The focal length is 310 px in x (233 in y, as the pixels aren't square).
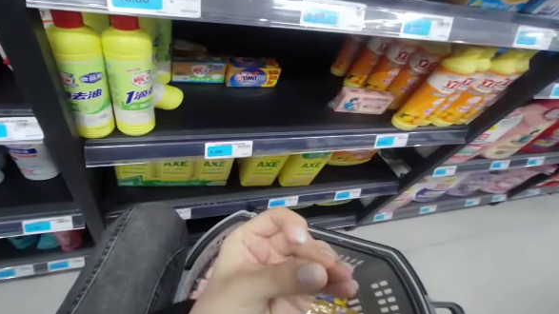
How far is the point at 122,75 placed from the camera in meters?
0.344

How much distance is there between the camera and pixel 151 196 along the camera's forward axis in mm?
745

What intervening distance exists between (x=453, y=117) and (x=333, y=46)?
354 mm

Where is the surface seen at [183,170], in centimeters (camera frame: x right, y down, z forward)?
(-21.2, 3.8, 67.5)

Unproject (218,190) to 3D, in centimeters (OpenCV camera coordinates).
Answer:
(-16.1, 11.0, 81.2)

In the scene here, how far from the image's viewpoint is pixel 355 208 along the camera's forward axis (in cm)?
115.9

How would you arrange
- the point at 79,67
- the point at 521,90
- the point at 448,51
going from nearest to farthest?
1. the point at 79,67
2. the point at 448,51
3. the point at 521,90

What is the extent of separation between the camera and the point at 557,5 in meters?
0.589

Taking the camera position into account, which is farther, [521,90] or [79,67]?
[521,90]

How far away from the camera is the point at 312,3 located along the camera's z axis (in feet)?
0.949

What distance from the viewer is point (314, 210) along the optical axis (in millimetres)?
1211

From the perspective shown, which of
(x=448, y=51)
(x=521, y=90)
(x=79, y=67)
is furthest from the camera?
(x=521, y=90)

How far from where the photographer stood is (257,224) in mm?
207

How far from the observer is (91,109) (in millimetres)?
381

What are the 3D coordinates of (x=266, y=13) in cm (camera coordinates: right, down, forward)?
(-1.3, -19.1, 28.1)

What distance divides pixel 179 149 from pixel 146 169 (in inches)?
10.40

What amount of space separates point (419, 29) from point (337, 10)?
12.4 centimetres

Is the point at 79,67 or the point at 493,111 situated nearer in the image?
the point at 79,67

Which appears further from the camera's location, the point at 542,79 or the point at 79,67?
the point at 542,79

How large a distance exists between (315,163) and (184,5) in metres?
0.540

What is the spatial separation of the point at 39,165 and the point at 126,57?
446 millimetres

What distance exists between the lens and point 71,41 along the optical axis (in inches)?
11.30

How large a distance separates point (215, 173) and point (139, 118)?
31.6 cm
